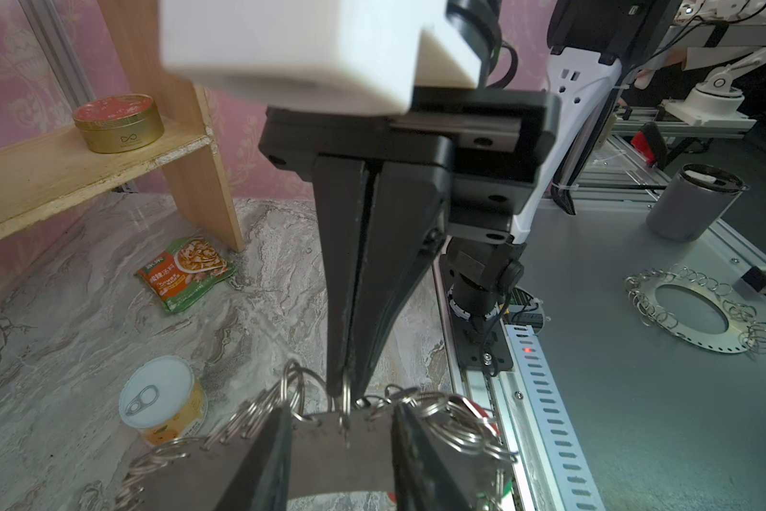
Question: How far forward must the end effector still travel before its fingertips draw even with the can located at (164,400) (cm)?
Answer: 17.7

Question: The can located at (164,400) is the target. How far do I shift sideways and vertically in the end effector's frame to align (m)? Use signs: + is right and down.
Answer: [-0.187, 0.214]

